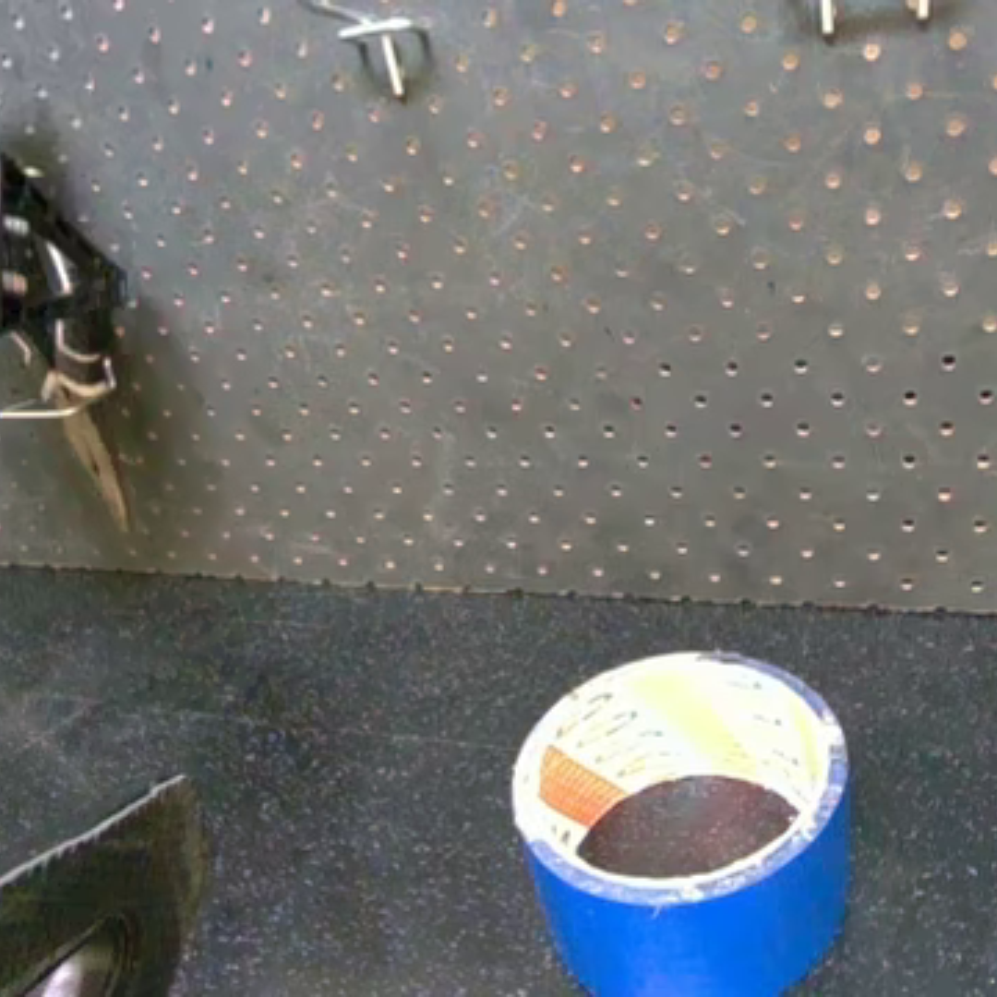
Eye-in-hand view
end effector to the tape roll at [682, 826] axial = 11.3cm.
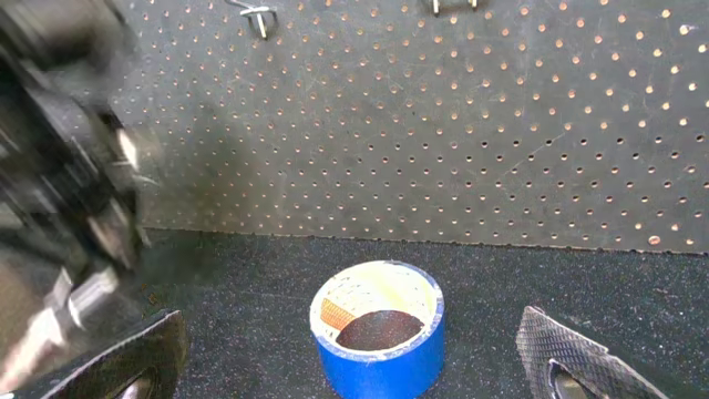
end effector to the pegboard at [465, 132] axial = 23.8cm.
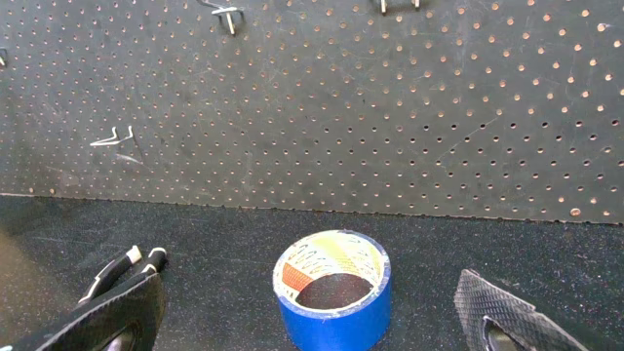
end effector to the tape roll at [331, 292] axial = 11.2cm.
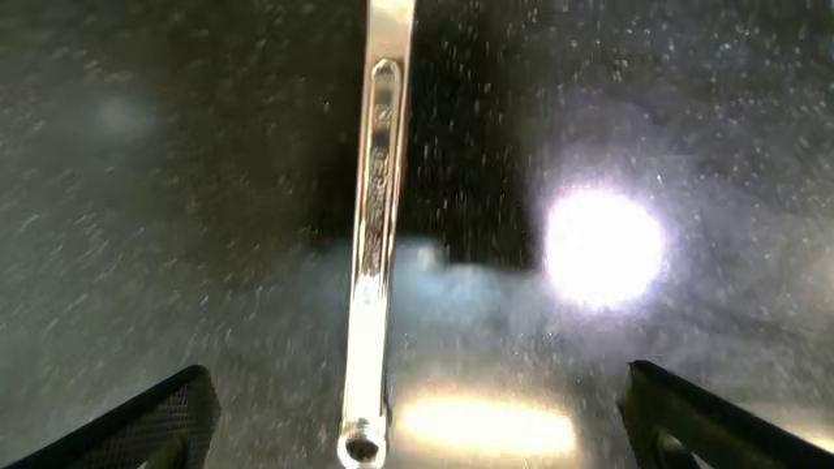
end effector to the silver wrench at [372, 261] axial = 5.3cm.
